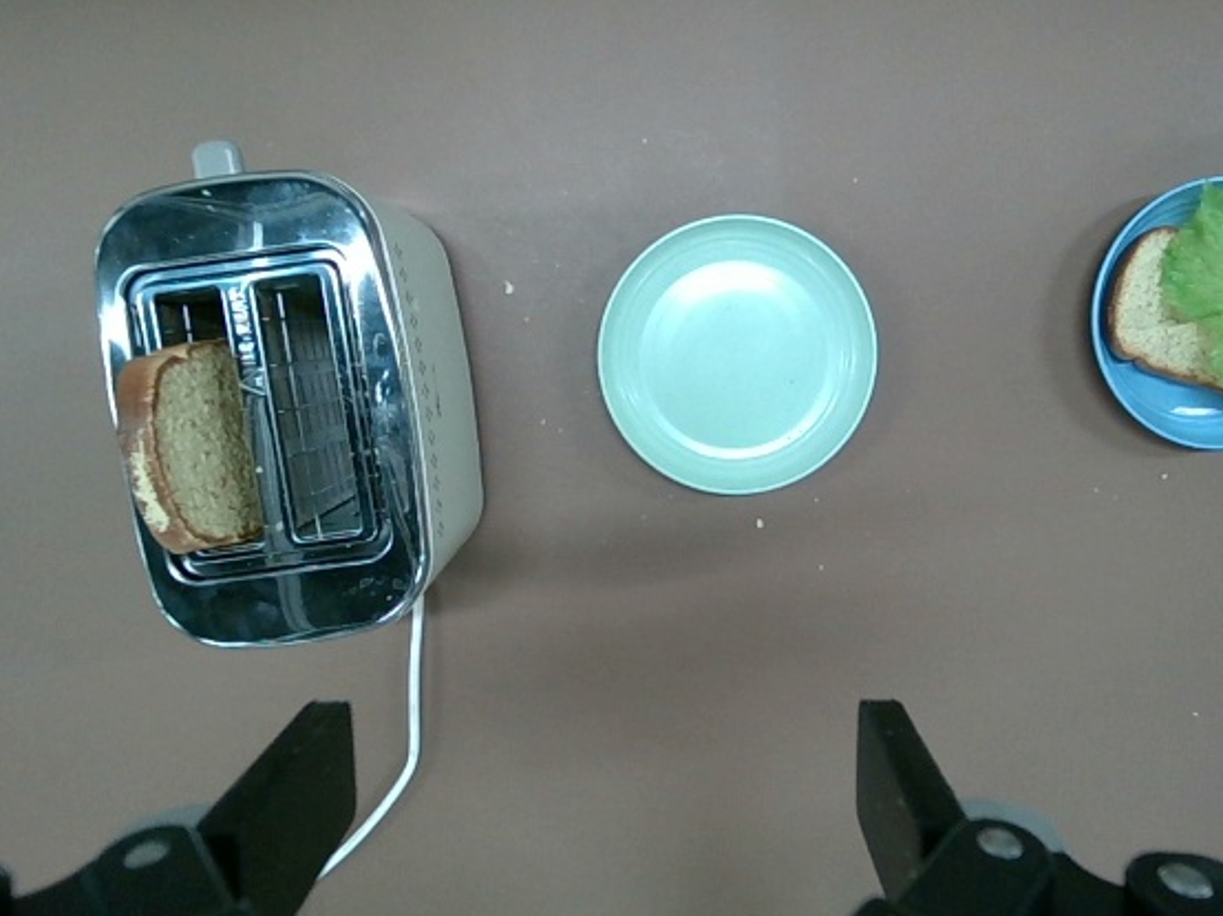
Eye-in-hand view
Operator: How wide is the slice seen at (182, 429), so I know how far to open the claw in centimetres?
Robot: ~6.2 centimeters
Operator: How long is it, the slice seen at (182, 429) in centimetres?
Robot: ~10.2 centimeters
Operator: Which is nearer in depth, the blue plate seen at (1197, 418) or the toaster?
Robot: the toaster
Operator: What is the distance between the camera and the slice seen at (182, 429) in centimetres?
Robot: ~41.7 centimeters
